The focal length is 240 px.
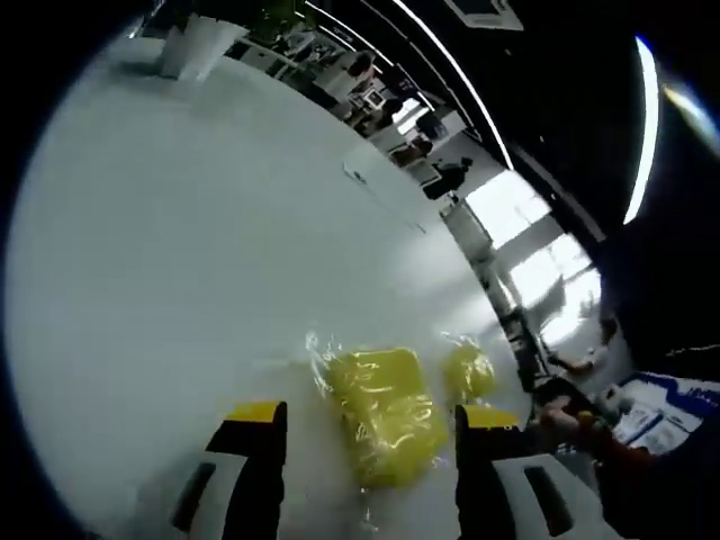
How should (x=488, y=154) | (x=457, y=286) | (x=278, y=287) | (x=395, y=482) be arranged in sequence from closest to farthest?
(x=395, y=482) → (x=278, y=287) → (x=457, y=286) → (x=488, y=154)

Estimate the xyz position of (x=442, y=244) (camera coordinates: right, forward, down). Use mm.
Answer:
(217, 700, -147)

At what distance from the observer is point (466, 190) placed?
4.64 m

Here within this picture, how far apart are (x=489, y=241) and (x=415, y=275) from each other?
1425mm

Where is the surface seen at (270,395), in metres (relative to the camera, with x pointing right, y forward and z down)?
(-0.052, 0.106, 0.052)

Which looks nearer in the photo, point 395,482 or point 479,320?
point 395,482

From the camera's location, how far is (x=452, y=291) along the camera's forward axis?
48.6cm

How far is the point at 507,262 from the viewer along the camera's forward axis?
3.91 metres

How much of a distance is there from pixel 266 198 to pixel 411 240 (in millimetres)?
322

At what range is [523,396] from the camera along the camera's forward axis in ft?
1.86

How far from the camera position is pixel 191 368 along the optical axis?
8.1cm

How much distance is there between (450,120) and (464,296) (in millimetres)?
5796

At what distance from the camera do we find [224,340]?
103mm

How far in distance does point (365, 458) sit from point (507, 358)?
2.208 ft

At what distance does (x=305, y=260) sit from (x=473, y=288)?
650 millimetres

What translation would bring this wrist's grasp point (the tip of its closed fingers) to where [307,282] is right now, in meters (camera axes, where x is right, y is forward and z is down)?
(-0.046, 0.053, -0.058)

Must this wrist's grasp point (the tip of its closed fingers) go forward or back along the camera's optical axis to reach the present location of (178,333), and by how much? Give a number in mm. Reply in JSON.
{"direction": "back", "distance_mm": 41}

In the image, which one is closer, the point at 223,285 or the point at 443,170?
the point at 223,285

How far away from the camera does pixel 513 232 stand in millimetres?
3925

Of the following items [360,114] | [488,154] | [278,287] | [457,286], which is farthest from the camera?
[488,154]

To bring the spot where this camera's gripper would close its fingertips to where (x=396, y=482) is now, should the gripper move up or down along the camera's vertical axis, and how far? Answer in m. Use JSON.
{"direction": "down", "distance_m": 0.066}

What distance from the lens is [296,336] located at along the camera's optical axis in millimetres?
142

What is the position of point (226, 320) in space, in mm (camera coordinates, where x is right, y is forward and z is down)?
(-77, 109, 15)

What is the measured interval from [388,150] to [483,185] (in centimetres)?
319.2

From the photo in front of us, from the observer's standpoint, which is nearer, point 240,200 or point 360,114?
point 240,200

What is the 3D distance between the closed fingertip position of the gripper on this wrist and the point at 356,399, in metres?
0.01

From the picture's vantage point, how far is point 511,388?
0.49 metres
